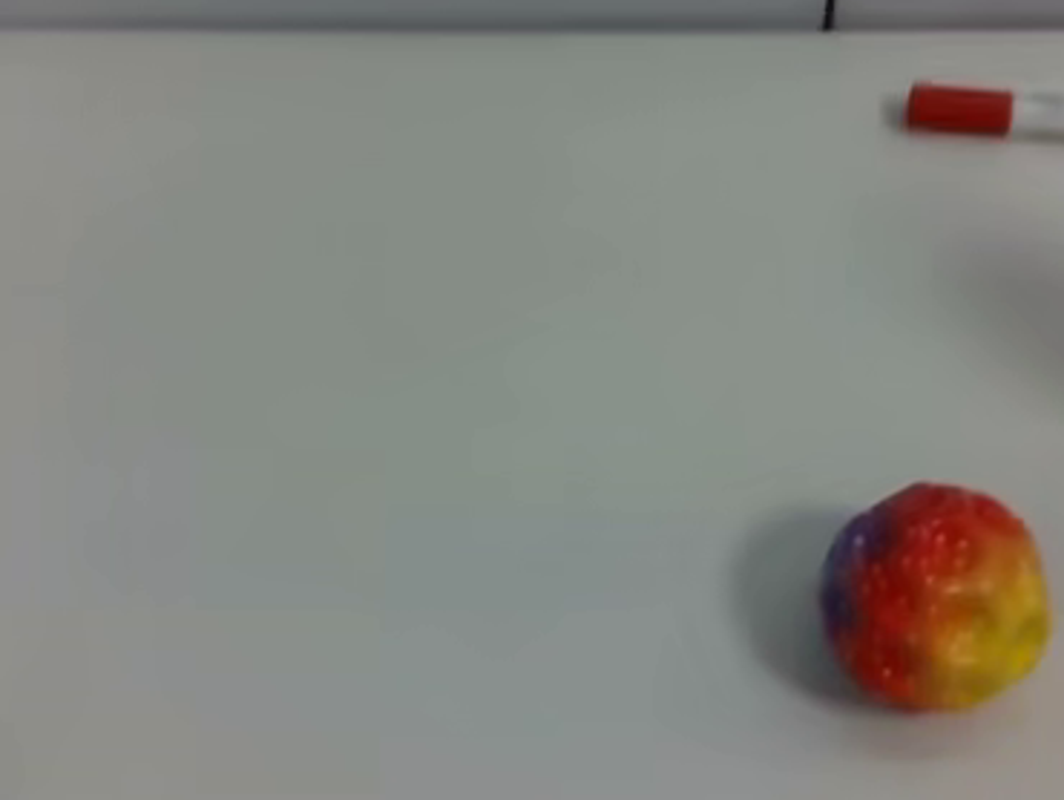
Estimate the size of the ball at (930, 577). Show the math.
Actual size ≈ 6.3 cm
Edge pixels: (915, 484), (952, 708)
Apparent size = √((952 − 915)² + (708 − 484)²) = 227 px
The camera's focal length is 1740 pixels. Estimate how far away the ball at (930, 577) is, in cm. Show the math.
Depth = focal length × actual size ÷ apparent size = 1740 × 6.3 ÷ 227 = 48.3 cm
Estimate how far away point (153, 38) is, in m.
0.691
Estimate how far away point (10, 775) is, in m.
0.520
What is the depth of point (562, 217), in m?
0.636
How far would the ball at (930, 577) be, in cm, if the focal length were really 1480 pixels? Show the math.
Depth = focal length × actual size ÷ apparent size = 1480 × 6.3 ÷ 227 = 41.1 cm
